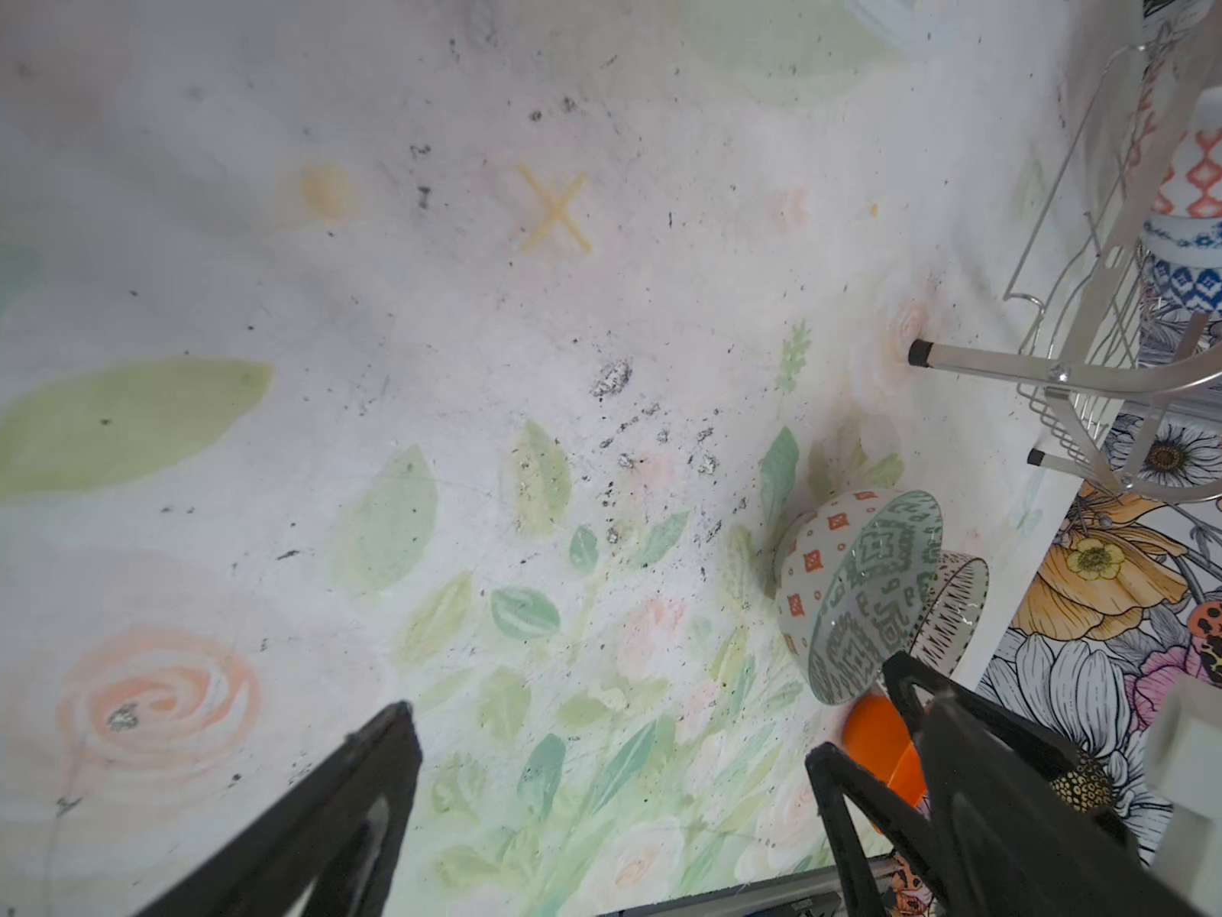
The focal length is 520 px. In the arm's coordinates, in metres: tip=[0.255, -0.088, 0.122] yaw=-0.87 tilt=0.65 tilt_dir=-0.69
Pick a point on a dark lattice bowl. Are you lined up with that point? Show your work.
Dark lattice bowl: at (960, 604)
Going straight down, the gripper lands at: (470, 499)
Error right in the image ≈ 0.334 m
Error up in the image ≈ -0.168 m
Image right, in the arm's axes = (cos(yaw), sin(yaw)) = (cos(-0.87), sin(-0.87)) = (0.645, -0.764)
Image up, in the arm's axes = (-sin(yaw), cos(yaw)) = (0.764, 0.645)
Move = error right × image right + error up × image up = 0.334 × (0.645, -0.764) + (-0.168) × (0.764, 0.645) = (0.087, -0.364) m
Target = tip + move = (0.255, -0.088) + (0.087, -0.364) = (0.342, -0.452) m
Length of the move = √(0.087² + (-0.364)²) = 0.374 m
Lined up (within 0.02 m)? 0.374 ≥ 0.02, so no
